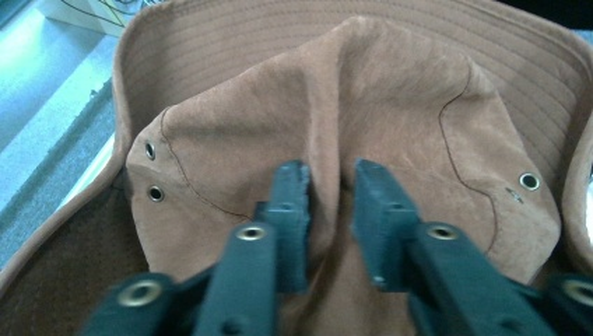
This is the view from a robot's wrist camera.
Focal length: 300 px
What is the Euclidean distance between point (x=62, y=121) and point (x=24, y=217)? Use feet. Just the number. 1.4
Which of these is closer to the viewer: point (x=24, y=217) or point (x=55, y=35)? point (x=24, y=217)
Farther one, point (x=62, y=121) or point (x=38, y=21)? point (x=38, y=21)
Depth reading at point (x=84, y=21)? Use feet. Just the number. 5.0
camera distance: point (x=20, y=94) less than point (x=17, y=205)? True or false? false
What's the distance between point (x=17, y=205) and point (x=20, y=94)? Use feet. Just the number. 1.9
